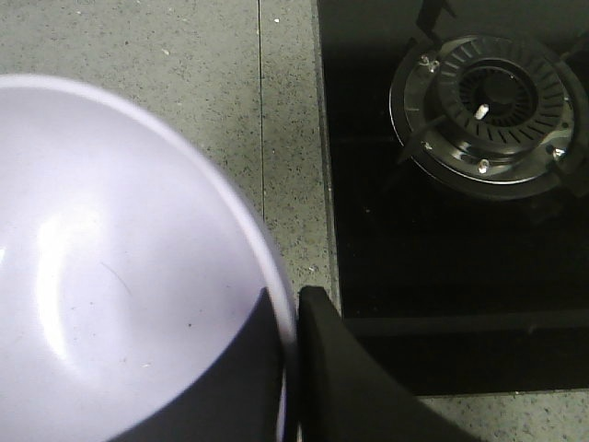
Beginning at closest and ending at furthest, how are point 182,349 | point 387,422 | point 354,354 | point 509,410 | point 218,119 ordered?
point 387,422 → point 354,354 → point 182,349 → point 509,410 → point 218,119

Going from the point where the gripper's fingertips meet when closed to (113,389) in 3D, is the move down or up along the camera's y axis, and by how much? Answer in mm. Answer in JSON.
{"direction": "down", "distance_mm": 29}

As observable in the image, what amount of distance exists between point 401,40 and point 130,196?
0.386m

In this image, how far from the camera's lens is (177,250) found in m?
0.145

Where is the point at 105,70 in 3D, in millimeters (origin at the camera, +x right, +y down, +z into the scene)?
(-184, -133, 445)

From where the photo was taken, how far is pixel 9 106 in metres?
0.127

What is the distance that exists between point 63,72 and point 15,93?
0.367 m

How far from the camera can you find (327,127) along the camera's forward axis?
1.391ft

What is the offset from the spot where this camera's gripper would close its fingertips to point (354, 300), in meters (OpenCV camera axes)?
(0.047, 0.045, 0.243)

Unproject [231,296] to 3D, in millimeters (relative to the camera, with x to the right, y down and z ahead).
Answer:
(-19, 27, 138)

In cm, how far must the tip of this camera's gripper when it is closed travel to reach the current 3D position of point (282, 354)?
2.7

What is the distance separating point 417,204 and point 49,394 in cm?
31.3

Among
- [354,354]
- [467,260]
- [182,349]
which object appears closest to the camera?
[354,354]

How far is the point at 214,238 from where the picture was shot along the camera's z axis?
137mm

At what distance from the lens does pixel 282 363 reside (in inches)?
3.55

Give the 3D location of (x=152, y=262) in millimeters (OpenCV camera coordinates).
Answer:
(-47, 18, 149)

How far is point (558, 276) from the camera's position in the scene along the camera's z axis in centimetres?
37.1

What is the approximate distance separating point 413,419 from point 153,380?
0.348ft

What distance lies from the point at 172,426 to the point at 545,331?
0.368 m

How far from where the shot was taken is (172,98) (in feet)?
1.423

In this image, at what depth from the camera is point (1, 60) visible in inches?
17.70

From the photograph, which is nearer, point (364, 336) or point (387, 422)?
point (387, 422)

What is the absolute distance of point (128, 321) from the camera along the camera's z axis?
15.1cm

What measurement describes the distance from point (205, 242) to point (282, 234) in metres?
0.246

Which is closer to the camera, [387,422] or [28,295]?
[387,422]

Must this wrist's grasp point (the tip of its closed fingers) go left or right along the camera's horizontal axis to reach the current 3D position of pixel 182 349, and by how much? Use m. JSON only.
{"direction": "left", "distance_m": 0.036}

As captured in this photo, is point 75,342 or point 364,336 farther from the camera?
point 364,336
